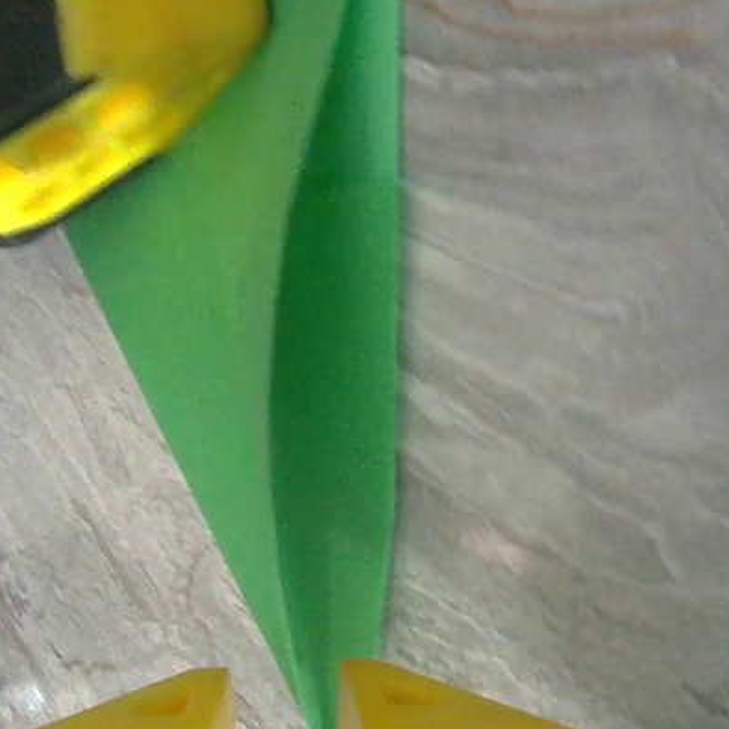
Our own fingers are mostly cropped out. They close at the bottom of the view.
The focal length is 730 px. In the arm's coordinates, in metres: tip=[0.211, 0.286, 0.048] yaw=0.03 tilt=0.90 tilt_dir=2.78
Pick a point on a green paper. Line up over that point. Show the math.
Green paper: at (241, 261)
Spot straight below the gripper: (440, 627)
Error right in the image: about -0.040 m
Error up in the image: about 0.059 m
Image right, in the arm's axes = (cos(yaw), sin(yaw)) = (cos(0.03), sin(0.03)) = (1.000, 0.030)
Image up, in the arm's axes = (-sin(yaw), cos(yaw)) = (-0.030, 1.000)
Move = error right * image right + error up * image up = -0.040 * (1.000, 0.030) + 0.059 * (-0.030, 1.000) = (-0.042, 0.058) m
Target = tip + move = (0.211, 0.286) + (-0.042, 0.058) = (0.169, 0.344) m
Length of the move = sqrt((-0.042)^2 + 0.058^2) = 0.072 m
Lined up before moving (within 0.02 m)? 0.072 >= 0.02, so no
